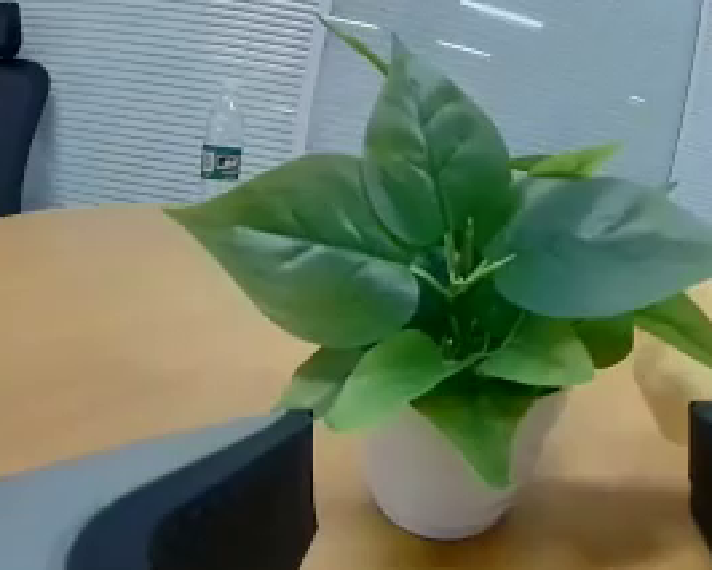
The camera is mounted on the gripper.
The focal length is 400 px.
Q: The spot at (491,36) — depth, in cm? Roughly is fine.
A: Estimated at 88 cm.
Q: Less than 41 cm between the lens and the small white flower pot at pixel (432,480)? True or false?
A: true
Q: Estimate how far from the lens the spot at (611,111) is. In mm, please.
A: 918 mm from the camera.
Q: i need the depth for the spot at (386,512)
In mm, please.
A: Around 199 mm.
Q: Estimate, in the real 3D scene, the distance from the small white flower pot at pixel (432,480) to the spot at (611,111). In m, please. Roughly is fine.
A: About 1.17 m.
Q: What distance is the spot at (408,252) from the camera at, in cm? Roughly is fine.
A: The depth is 14 cm.
